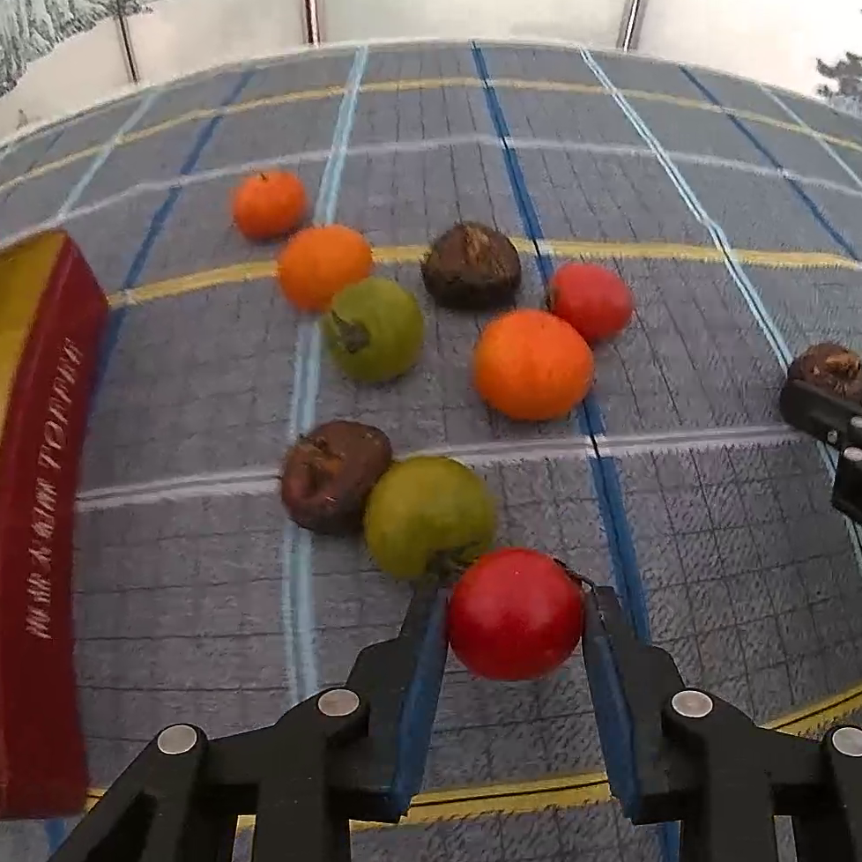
Suppose you skip the red tomato at (516, 608) except when it is farther from the camera than the orange at (531, 366). Do you skip the red tomato at (516, 608)? Answer in JSON.
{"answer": "yes"}

If a depth image from this camera shows near things brighter, would the red tomato at (516, 608) appear darker than the orange at (531, 366)? Answer in JSON.
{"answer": "no"}

